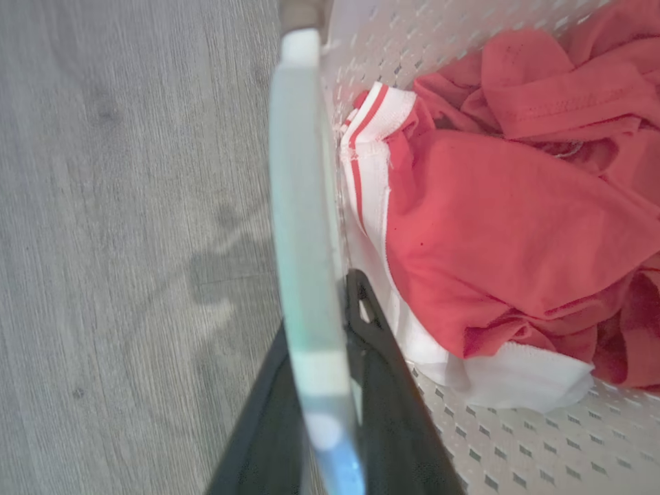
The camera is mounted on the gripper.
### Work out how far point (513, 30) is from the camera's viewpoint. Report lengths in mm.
It's 160 millimeters away.

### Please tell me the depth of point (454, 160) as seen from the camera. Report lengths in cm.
Close to 15.7 centimeters.

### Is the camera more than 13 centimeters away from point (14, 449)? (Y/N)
Y

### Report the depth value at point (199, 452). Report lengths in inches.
Maybe 12.4 inches.

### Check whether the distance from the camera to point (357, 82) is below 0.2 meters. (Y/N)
Y

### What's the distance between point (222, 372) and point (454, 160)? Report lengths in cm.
27.0 centimeters

